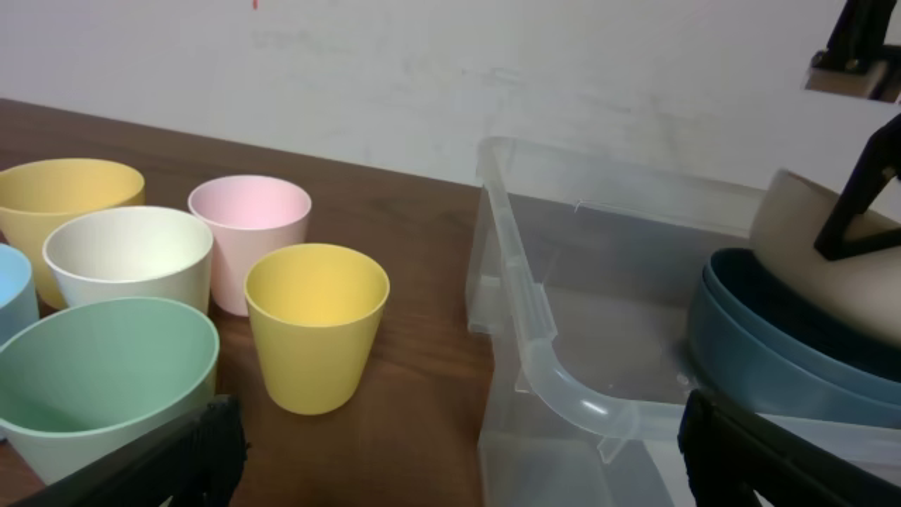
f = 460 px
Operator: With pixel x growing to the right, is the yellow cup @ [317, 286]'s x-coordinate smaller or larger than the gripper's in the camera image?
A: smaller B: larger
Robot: A
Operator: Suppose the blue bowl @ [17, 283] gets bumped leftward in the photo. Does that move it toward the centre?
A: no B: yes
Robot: A
